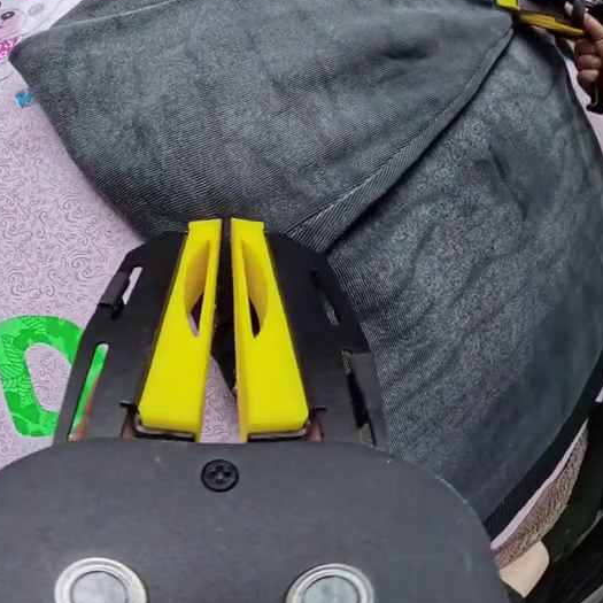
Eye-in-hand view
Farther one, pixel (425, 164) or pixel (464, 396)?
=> pixel (464, 396)
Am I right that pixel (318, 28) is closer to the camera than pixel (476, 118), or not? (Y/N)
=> Y
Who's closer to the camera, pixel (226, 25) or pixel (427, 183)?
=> pixel (226, 25)
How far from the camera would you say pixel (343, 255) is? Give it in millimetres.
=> 236 mm
